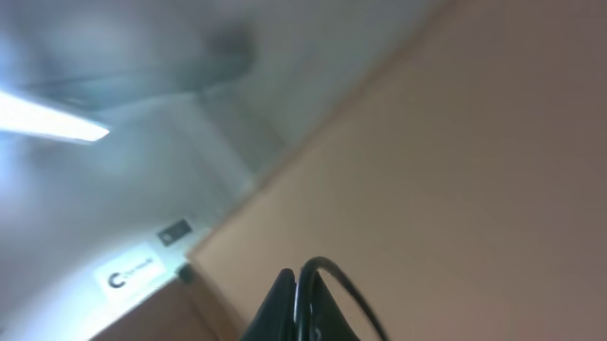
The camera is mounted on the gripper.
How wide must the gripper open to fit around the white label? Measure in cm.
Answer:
18.2cm
